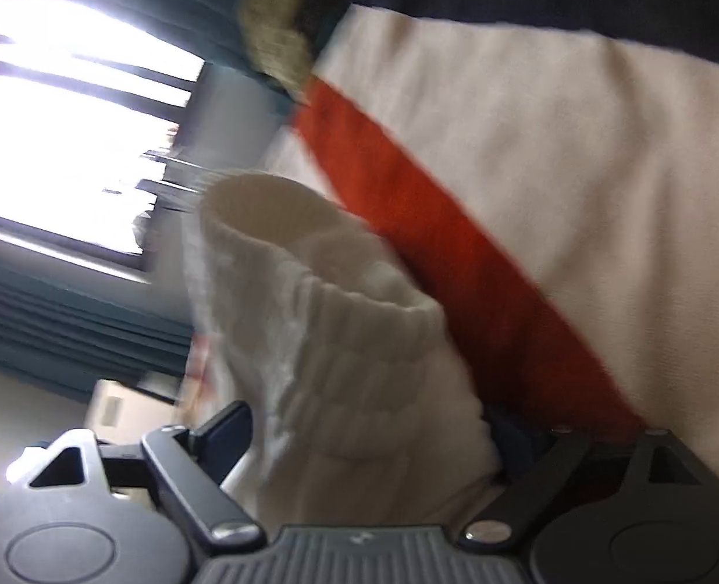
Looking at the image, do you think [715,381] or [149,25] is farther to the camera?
[149,25]

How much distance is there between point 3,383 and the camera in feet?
5.74

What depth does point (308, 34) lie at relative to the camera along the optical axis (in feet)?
3.69

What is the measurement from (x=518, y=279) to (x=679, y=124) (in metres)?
0.09

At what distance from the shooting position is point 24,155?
1.55 meters

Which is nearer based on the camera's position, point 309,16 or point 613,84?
point 613,84

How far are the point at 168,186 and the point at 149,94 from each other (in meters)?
0.56

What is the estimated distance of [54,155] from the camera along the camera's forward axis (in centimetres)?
160.5

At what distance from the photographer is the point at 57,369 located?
6.137ft

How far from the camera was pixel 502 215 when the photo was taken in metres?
0.19

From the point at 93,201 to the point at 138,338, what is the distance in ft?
2.31

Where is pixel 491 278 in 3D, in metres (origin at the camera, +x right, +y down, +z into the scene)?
(0.058, -0.006, 0.185)

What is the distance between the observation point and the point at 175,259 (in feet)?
6.21

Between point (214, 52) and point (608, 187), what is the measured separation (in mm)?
1634

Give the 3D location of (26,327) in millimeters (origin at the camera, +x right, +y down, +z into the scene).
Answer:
(-1708, 163, 1731)

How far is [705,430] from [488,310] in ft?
0.35

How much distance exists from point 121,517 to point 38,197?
2291 millimetres

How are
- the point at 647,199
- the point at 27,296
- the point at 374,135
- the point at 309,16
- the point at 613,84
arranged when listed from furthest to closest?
the point at 27,296, the point at 309,16, the point at 374,135, the point at 613,84, the point at 647,199

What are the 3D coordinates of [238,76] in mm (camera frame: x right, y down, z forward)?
(-491, -874, 1551)

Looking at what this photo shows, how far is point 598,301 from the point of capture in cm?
13.2

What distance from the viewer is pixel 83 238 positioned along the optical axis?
1829 mm

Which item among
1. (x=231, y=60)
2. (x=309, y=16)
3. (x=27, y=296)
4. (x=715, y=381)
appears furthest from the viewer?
(x=27, y=296)

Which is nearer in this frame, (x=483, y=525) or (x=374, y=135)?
(x=483, y=525)
